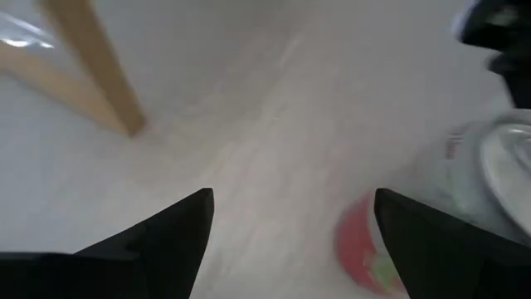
Measured sideways from the fingers, the position of the pink-and-white canned beverage is 0.06 m right.
Getting the TCP in line with the lid near (506,144) takes 0.07 m right and 0.03 m up.
Seen from the hand camera, aiming at the pink-and-white canned beverage calls for a shift up.
